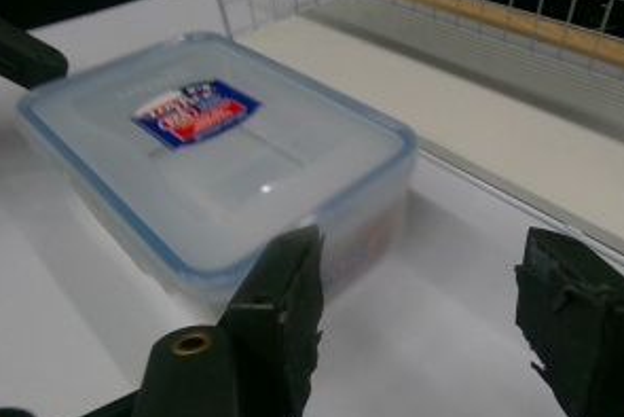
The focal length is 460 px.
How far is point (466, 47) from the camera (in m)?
0.39
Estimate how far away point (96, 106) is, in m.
0.24
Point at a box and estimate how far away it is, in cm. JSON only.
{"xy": [216, 153], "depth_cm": 20.5}
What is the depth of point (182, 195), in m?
0.19
